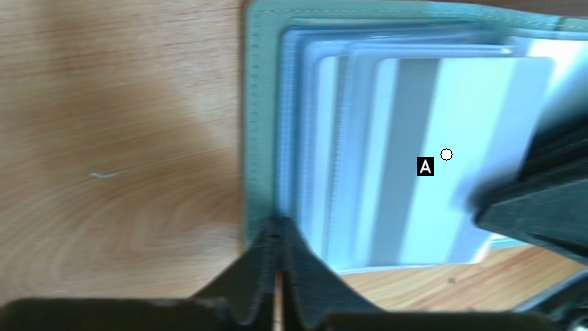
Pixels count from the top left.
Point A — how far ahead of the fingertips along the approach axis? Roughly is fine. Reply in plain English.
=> The forward distance from the fingertips along the approach axis to point A is 10 millimetres.
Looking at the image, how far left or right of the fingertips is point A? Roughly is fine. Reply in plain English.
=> The horizontal offset in the image from the tool tip to point A is 57 millimetres right.
